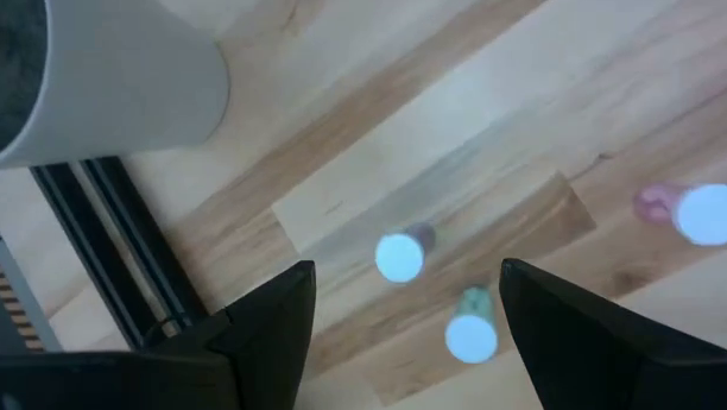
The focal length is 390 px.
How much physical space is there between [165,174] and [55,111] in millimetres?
152

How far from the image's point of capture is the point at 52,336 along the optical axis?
393 mm

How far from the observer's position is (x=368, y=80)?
266mm

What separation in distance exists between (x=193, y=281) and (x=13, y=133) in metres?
0.168

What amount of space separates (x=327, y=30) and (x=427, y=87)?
8.3 cm

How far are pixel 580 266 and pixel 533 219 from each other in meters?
0.040

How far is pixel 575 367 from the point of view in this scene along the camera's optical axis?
72 mm

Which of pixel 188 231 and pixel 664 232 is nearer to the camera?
pixel 664 232

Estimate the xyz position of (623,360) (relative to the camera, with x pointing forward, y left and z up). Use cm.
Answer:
(6.0, -4.2, -2.5)

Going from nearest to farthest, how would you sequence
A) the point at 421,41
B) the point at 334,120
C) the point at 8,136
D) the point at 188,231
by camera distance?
the point at 8,136, the point at 421,41, the point at 334,120, the point at 188,231

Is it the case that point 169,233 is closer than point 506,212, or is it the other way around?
point 506,212

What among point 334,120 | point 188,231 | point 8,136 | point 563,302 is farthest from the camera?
point 188,231

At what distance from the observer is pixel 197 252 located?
32.7 centimetres

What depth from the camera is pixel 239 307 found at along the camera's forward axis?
75mm

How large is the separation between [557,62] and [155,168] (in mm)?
319

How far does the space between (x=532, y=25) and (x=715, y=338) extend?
0.693 feet

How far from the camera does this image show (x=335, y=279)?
11.34 inches

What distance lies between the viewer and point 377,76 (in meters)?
0.264

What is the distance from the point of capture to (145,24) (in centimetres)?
22.2

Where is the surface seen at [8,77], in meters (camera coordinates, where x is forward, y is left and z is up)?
(0.205, 0.186, 0.067)

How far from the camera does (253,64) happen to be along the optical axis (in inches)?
11.58

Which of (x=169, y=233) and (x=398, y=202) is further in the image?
(x=169, y=233)

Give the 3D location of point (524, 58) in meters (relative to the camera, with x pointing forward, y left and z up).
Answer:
(0.233, -0.099, 0.090)
